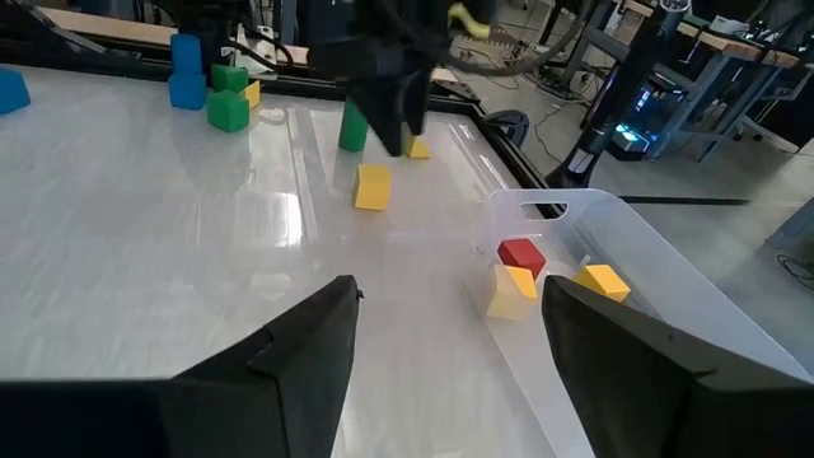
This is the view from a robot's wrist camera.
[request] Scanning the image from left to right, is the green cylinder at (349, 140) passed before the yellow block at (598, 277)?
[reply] yes
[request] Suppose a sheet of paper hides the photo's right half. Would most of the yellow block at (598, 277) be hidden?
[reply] yes
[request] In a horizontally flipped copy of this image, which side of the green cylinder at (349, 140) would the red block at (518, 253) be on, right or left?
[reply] left
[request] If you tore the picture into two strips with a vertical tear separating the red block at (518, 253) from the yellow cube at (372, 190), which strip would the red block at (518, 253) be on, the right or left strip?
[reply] right
